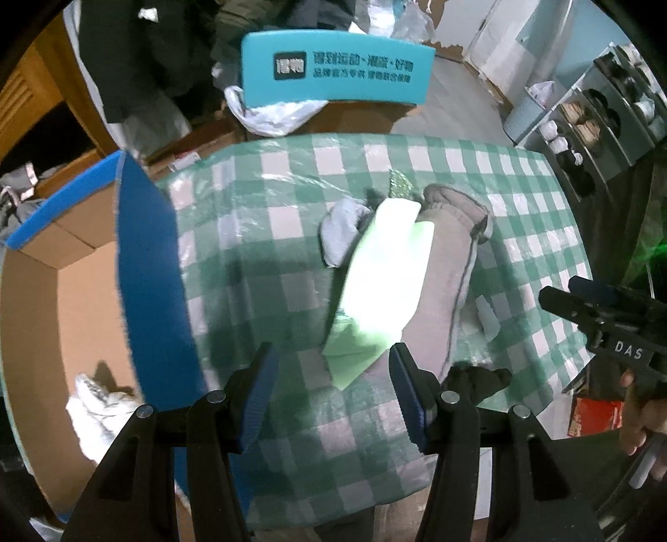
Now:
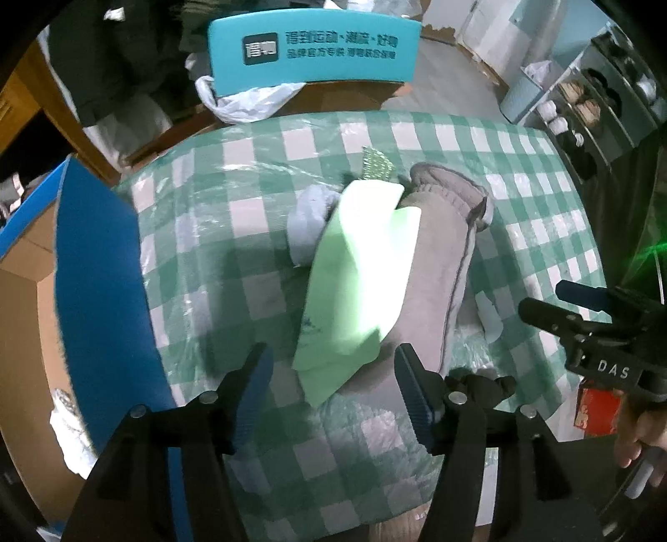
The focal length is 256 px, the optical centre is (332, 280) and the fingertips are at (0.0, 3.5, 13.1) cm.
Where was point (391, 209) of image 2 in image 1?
[411, 223]
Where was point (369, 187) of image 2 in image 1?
[396, 204]
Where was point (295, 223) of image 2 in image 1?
[330, 230]
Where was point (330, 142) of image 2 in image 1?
[355, 161]
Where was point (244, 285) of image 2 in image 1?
[282, 281]
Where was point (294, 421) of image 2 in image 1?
[321, 404]
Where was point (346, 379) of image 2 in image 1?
[367, 366]
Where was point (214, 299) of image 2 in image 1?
[255, 292]
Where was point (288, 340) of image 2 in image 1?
[319, 331]
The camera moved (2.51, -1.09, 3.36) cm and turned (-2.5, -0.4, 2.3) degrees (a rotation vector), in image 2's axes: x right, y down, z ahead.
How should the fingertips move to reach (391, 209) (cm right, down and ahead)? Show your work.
In image 1: (411, 223)
Lens distortion: too large to triangulate
Estimated depth ≈ 15.9 cm
Right of the camera ≈ 3.9 cm
Down from the camera ≈ -4.7 cm
Offset = (right, down, depth) − fingertips = (3.9, -4.7, 15.9) − (0.0, 3.5, 13.1) = (3.9, -8.2, 2.8) cm
Would closing now pinch that exact spot? no
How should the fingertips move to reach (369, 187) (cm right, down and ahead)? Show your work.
In image 1: (396, 204)
Lens distortion: too large to triangulate
Estimated depth ≈ 14.4 cm
Right of the camera ≈ 2.3 cm
Down from the camera ≈ -5.6 cm
Offset = (right, down, depth) − fingertips = (2.3, -5.6, 14.4) − (0.0, 3.5, 13.1) = (2.3, -9.1, 1.3) cm
Would closing now pinch that exact spot? no
